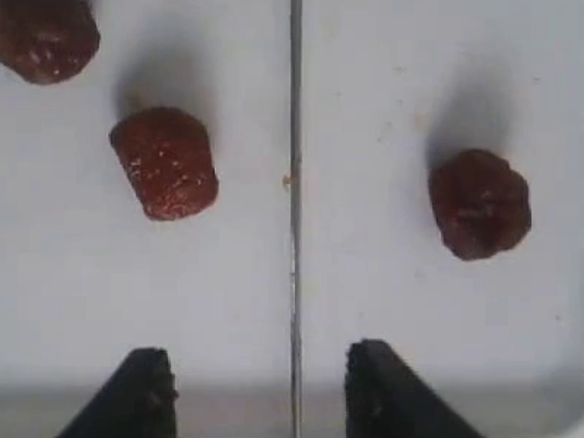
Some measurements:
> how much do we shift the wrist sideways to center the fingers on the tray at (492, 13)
Something like 0.070m right.
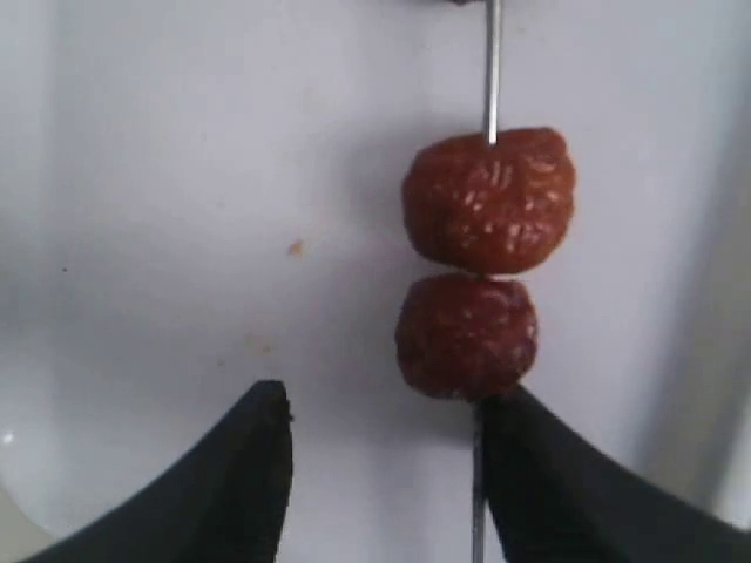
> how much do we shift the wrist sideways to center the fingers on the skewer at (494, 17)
Something like 0.021m right.
